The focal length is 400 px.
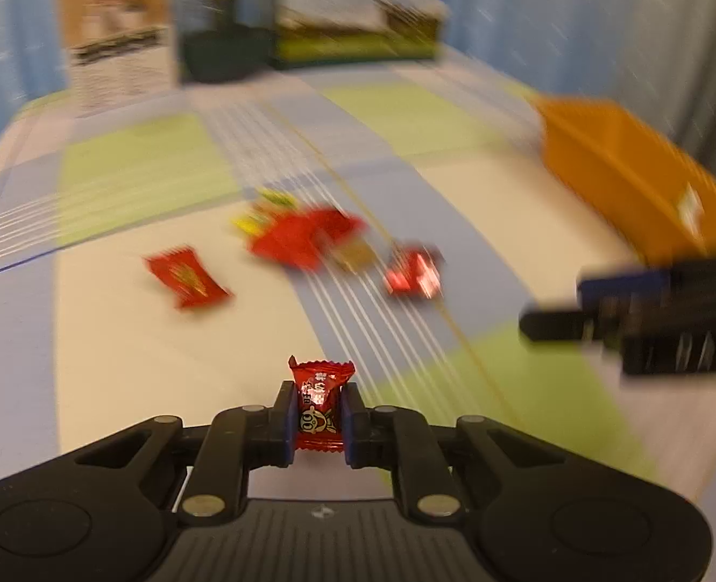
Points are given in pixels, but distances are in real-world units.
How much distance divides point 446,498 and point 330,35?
1.845 feet

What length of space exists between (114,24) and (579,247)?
530 mm

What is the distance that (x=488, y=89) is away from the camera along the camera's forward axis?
531 millimetres

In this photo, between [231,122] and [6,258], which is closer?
[6,258]

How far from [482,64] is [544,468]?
0.750 m

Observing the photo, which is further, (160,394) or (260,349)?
(260,349)

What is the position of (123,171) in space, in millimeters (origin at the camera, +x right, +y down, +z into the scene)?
(-202, -106, 297)

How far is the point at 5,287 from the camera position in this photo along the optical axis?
0.201m

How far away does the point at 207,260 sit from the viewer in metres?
0.241

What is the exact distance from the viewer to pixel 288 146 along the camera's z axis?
341mm

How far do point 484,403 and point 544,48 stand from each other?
922 mm

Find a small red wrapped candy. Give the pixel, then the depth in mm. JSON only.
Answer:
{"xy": [319, 406], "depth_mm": 142}

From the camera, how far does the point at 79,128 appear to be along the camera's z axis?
13.83 inches

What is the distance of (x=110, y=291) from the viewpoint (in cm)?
21.4

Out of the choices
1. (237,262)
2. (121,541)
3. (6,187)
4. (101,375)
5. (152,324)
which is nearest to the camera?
(121,541)

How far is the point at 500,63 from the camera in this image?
79.2 cm

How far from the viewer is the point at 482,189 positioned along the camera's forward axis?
0.334 metres

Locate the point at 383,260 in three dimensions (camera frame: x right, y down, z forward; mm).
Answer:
(16, -20, 259)
